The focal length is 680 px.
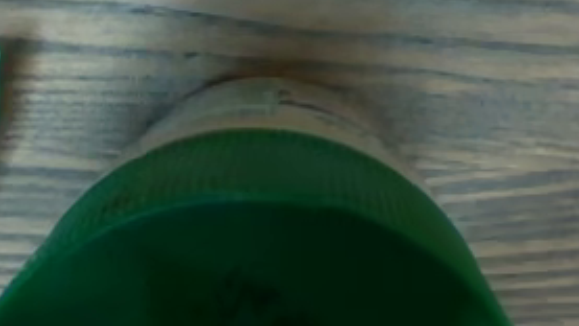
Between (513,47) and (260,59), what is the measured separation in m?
0.06

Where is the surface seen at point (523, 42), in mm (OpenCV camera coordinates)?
(51, -26, 147)

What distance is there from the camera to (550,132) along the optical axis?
15.1 centimetres

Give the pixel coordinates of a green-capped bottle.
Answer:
[247,322]

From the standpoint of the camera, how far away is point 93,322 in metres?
0.08

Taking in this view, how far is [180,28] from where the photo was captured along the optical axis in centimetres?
14.6

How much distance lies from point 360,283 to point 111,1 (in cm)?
9.5

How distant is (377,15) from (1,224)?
9.8 centimetres

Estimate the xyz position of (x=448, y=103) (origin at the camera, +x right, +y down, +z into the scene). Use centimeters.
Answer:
(3.5, -1.3, 15.0)

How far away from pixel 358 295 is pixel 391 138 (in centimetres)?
7.8

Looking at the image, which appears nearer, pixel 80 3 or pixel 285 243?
pixel 285 243

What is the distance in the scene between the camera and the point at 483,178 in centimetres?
15.4

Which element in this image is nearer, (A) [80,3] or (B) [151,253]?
(B) [151,253]

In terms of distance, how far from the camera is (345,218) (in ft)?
0.25

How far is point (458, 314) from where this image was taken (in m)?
0.08

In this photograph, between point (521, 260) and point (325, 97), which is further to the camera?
point (521, 260)

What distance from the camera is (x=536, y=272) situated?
160mm

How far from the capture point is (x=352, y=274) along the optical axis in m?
0.08
